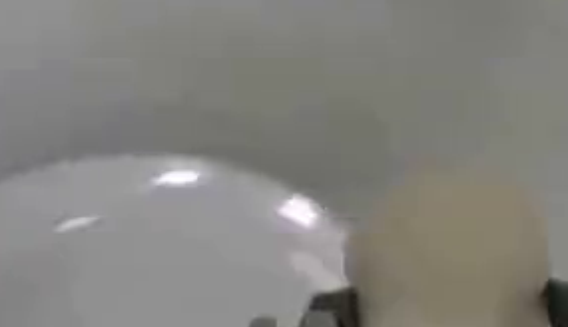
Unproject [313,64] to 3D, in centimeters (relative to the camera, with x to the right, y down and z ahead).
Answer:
(1.9, -5.8, 38.5)

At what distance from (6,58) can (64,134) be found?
46mm

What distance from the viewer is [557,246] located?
0.408 m

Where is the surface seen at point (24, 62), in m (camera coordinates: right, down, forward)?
(-0.127, -0.051, 0.360)

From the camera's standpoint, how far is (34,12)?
361 millimetres

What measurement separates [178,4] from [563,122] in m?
0.253

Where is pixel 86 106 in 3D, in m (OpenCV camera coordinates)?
(-0.099, -0.030, 0.364)

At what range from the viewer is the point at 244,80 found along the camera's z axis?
37.8 centimetres

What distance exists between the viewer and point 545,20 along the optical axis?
1.348ft

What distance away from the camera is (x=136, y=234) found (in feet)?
1.166

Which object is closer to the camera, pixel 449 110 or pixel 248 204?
pixel 248 204

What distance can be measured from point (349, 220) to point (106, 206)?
13.0 centimetres

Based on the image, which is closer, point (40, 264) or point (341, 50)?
point (40, 264)

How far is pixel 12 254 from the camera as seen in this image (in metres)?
0.347

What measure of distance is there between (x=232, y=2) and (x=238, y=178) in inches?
4.00

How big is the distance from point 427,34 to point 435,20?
0.036ft

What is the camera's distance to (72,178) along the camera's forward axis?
0.344 m

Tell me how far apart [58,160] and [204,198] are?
2.95 inches

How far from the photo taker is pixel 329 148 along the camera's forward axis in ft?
1.262

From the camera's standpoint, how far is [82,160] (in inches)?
13.55

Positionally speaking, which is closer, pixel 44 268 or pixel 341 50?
pixel 44 268
